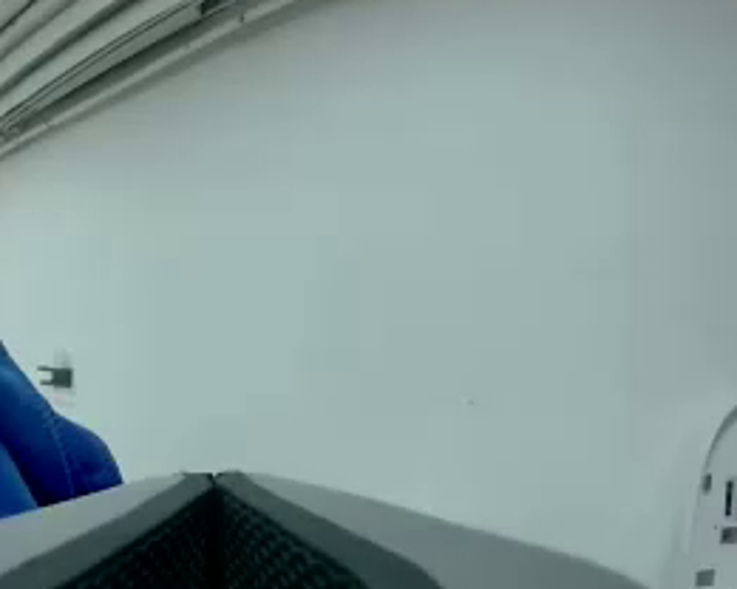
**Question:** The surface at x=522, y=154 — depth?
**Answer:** 1.27 m.

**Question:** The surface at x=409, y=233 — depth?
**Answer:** 1.34 m.

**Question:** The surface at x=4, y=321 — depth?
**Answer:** 1.90 m.

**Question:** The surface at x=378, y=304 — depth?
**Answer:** 1.34 m.

